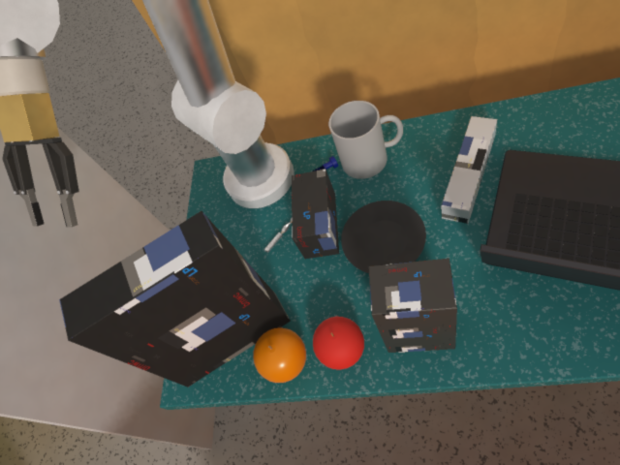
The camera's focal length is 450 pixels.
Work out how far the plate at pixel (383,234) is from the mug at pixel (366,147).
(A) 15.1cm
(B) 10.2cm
A
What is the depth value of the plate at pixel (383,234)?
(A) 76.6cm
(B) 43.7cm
A
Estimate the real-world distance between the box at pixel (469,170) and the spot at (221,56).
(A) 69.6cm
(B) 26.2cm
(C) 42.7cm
C
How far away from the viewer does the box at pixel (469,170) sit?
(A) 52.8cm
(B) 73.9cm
B
